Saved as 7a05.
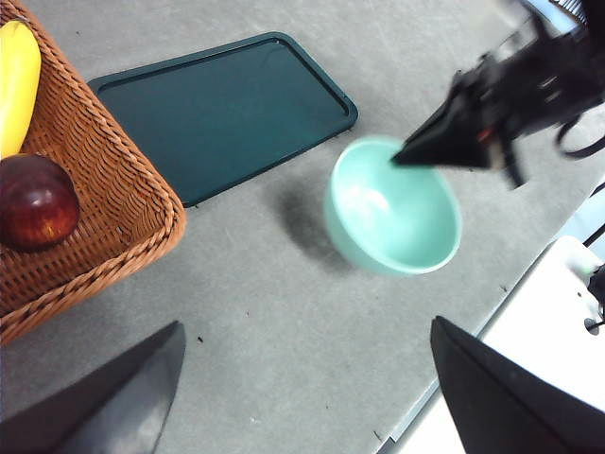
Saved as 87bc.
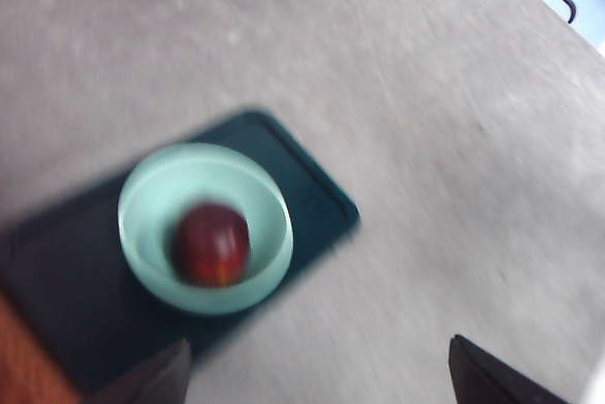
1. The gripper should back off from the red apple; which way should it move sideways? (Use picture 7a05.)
right
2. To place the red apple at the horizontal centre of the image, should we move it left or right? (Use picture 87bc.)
right
